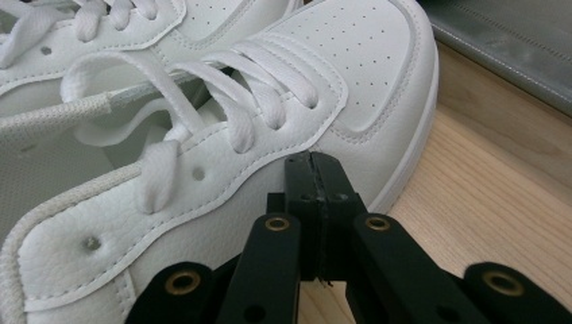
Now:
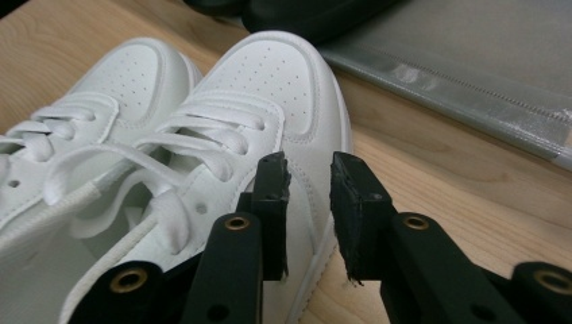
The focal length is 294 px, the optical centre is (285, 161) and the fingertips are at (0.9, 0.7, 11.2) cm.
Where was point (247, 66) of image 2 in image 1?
[338, 21]
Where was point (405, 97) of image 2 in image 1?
[512, 81]
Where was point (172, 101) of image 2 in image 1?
[244, 33]
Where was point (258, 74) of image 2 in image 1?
[344, 36]
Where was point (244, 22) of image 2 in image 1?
out of view
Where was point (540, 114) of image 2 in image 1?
out of view
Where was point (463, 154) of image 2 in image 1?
out of view
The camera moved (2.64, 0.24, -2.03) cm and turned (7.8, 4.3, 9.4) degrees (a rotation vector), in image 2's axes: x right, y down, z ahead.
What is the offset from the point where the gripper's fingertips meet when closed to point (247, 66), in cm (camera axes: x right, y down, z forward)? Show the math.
In image 1: (338, 21)
Lens distortion: small
Without the rotation = (338, 21) rotated by (-7.8, -4.3, -9.4) degrees = (294, 64)
Disparity in x = 294 − 247 = 47 px
Pixels from centre = 294 − 285 = 9 px
Depth = (focal length × move right − pixels from centre × move ahead) / disparity = (294 × 2.64 − 9 × (-2.03)) / 47 = (776.16 − (-18.27)) / 47 = 794.43 / 47 = 16.9 cm
Right of the camera = (x − centre x) × depth / focal length = (247 − 285) × 16.9 / 294 = -2.2 cm
Down from the camera = (y − centre y) × depth / focal length = (66 − 161) × 16.9 / 294 = -5.5 cm
Offset = (right, down, depth) − fingertips = (-2.2, -5.5, 16.9) − (0.9, 0.7, 11.2) = (-3.1, -6.2, 5.7) cm
Would closing now pinch that exact spot? no
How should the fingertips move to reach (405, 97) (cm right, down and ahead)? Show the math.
In image 1: (512, 81)
Lens distortion: small
Without the rotation = (512, 81) rotated by (-7.8, -4.3, -9.4) degrees = (461, 94)
Disparity in x = 461 − 405 = 56 px
Pixels from centre = 461 − 285 = 176 px
Depth = (focal length × move right − pixels from centre × move ahead) / disparity = (294 × 2.64 − 176 × (-2.03)) / 56 = (776.16 − (-357.28)) / 56 = 1133.44 / 56 = 20.2 cm
Right of the camera = (x − centre x) × depth / focal length = (405 − 285) × 20.2 / 294 = 8.2 cm
Down from the camera = (y − centre y) × depth / focal length = (97 − 161) × 20.2 / 294 = -4.4 cm
Offset = (right, down, depth) − fingertips = (8.2, -4.4, 20.2) − (0.9, 0.7, 11.2) = (7.3, -5.1, 9.0) cm
Would closing now pinch that exact spot? no
